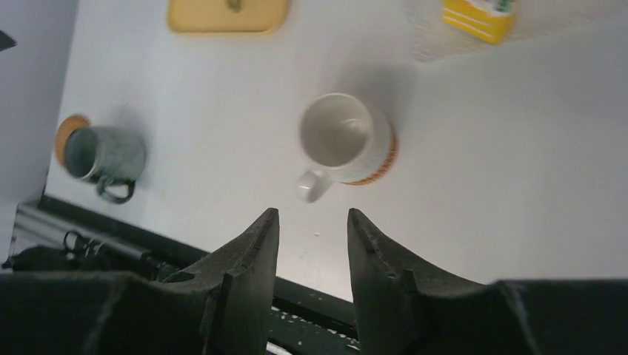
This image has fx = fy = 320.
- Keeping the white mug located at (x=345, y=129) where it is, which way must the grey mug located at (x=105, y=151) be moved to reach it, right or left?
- right
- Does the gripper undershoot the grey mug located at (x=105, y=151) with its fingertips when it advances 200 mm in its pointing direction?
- yes
